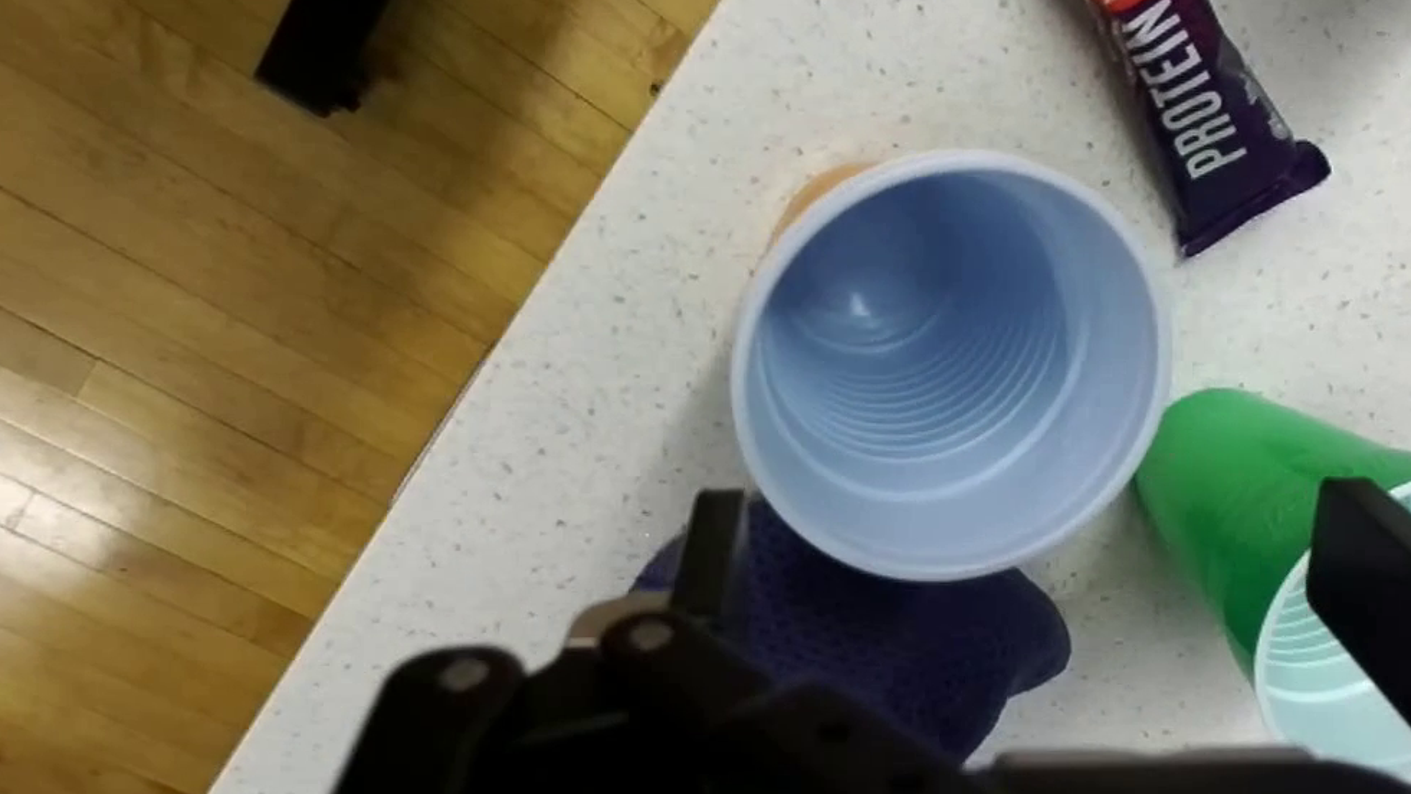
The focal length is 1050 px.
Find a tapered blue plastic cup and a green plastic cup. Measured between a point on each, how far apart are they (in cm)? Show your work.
Tapered blue plastic cup: at (948, 380), depth ≈ 30.5 cm
Green plastic cup: at (1243, 459), depth ≈ 31.5 cm
Difference in the image plane ≈ 9.2 cm
Depth difference = 31.5 - 30.5 = 1.0 cm
Distance = √(difference in the image plane² + depth difference²) = √(9.2² + 1.0²) = 9.3 cm
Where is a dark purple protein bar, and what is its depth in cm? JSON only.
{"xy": [1236, 161], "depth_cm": 31.5}
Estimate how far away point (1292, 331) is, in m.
0.364
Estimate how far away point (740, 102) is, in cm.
31.2
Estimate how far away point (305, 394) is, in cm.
121.5
